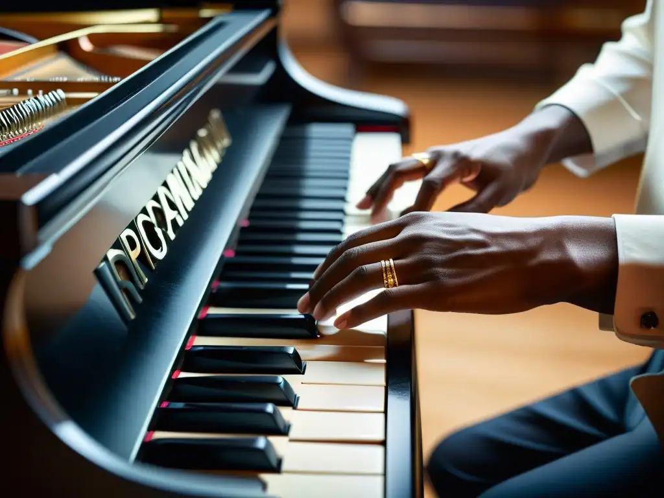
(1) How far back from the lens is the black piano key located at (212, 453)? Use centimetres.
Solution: 66.9 cm.
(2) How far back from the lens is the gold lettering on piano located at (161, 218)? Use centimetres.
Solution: 83.7 cm.
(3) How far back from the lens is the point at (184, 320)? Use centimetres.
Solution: 77.0 cm.
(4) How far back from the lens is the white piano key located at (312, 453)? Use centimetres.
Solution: 68.6 cm.
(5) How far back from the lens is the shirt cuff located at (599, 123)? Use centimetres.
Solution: 105.1 cm.
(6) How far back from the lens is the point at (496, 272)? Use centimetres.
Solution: 75.2 cm.
